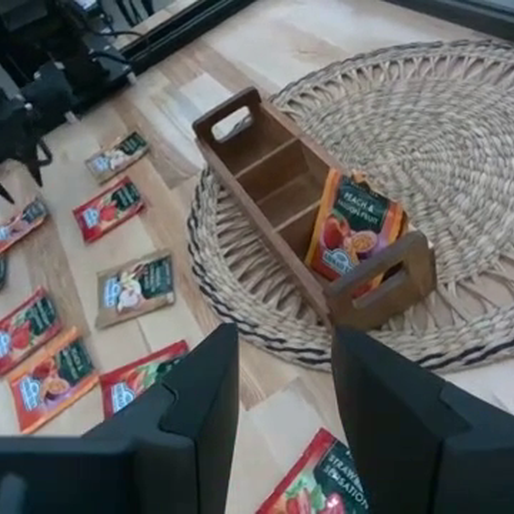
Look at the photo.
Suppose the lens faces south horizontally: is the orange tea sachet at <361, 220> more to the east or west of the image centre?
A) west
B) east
A
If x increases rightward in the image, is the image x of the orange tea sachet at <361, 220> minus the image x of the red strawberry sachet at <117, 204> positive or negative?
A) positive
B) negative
A
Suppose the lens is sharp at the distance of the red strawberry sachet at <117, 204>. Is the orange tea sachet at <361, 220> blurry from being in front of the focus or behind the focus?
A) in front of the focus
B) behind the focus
A
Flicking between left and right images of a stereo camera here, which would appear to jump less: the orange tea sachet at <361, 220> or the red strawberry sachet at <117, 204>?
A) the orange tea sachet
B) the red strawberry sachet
B
